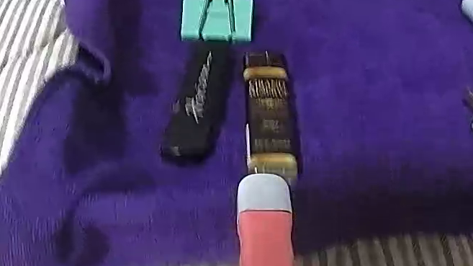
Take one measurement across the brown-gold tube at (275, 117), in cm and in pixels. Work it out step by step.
Actual size ≈ 2.3 cm
Edges: (247, 119), (294, 116)
Size in pixels = √((294 - 247)² + (119 - 116)²) = 47 px
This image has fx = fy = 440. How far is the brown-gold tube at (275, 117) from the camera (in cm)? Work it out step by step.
Distance from the camera = focal length · actual size / size in pixels = 440 · 2.3 / 47 = 21.5 cm
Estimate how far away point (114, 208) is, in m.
0.15
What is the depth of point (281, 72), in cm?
23.0
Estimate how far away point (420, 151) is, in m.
0.23
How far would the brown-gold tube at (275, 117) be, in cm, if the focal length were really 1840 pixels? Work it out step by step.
Distance from the camera = focal length · actual size / size in pixels = 1840 · 2.3 / 47 = 90.0 cm
